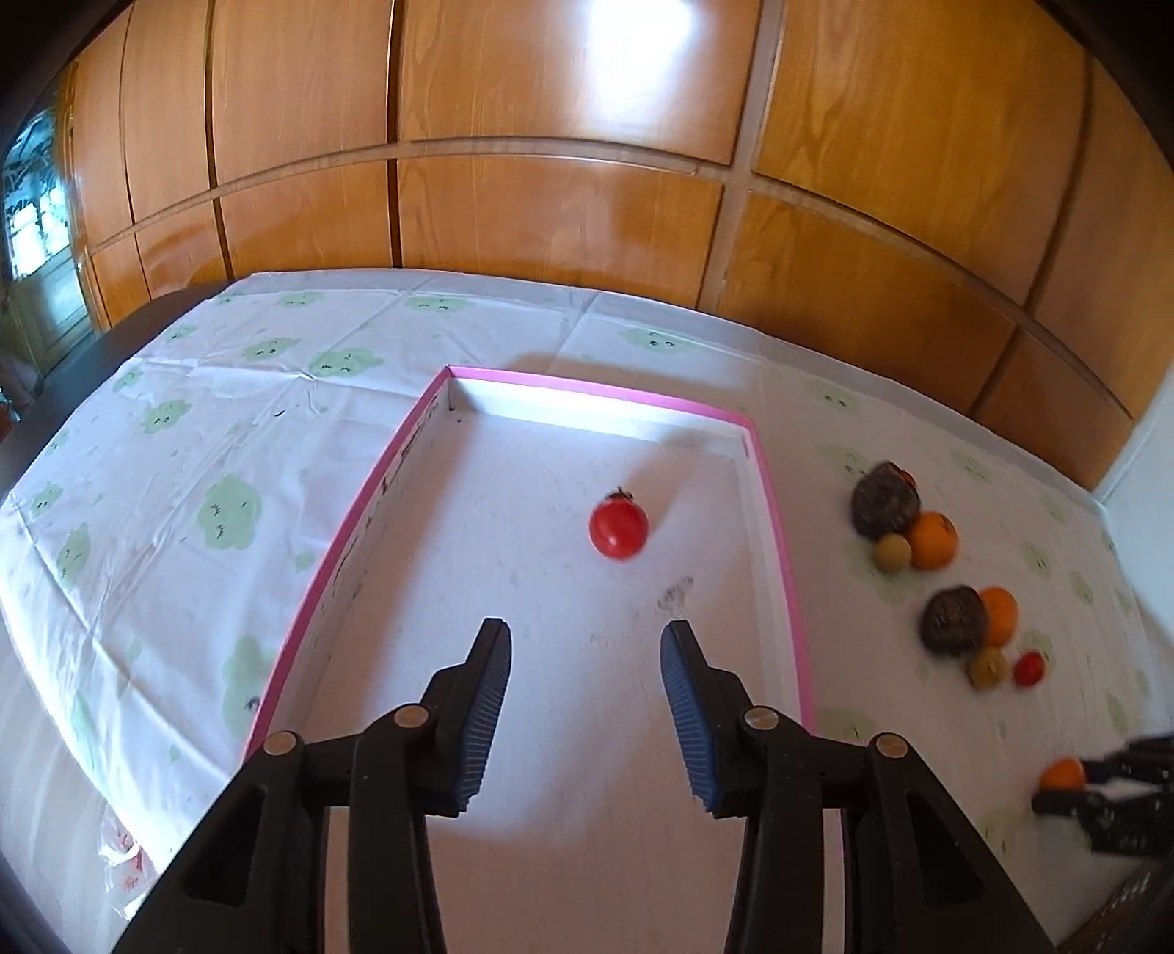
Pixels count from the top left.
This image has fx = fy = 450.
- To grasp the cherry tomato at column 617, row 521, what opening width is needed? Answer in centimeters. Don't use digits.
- three centimetres
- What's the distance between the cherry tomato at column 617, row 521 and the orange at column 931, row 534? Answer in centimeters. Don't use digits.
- twenty-one centimetres
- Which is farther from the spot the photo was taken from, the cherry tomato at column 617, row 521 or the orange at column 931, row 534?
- the orange
